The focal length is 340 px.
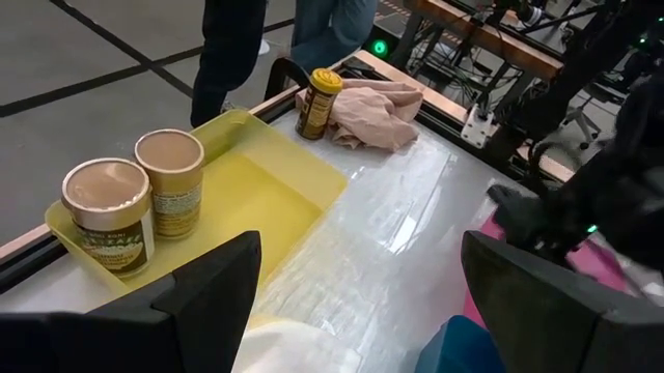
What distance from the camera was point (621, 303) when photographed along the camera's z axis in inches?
2.43

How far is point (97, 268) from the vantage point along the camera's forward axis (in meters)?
0.276

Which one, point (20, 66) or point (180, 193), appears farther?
point (20, 66)

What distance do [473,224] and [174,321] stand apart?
21.62 inches

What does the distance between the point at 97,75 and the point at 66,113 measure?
337mm

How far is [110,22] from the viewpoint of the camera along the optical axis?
208.7cm

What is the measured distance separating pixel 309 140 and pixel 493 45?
1.301m

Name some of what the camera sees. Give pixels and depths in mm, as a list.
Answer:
- yellow-lidded jar (319, 103): 508 mm

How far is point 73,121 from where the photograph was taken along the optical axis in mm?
1489

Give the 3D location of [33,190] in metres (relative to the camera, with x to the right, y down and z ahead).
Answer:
(-1.113, 0.003, 1.231)

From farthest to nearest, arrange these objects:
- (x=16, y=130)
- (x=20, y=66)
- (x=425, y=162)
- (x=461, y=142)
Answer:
(x=20, y=66)
(x=16, y=130)
(x=461, y=142)
(x=425, y=162)

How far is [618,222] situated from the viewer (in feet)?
0.970

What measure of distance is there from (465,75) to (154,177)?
2.885 metres

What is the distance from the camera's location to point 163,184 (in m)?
0.297

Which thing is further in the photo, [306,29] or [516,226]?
[306,29]

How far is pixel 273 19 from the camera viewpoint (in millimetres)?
2843

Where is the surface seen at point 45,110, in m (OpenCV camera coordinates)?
(-1.294, -0.354, 1.488)

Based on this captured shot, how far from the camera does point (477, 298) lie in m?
0.097
